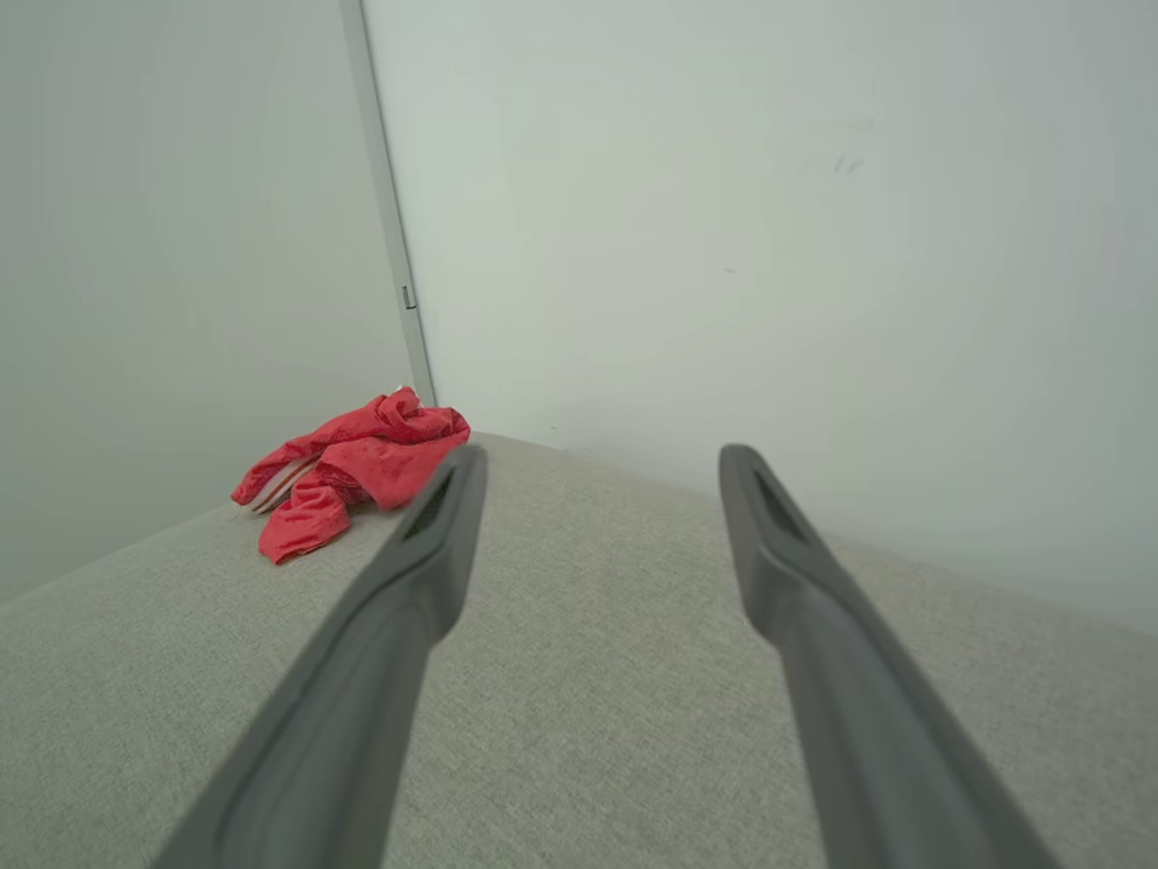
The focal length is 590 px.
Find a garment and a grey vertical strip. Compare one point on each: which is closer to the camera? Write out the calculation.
Garment: pixel (374, 450), depth ≈ 46.4 cm
Grey vertical strip: pixel (385, 213), depth ≈ 85.4 cm
Compare the depths: 46.4 < 85.4
Closer: garment
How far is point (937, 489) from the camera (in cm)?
51.8
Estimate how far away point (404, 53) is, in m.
0.761
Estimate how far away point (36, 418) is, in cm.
61.5
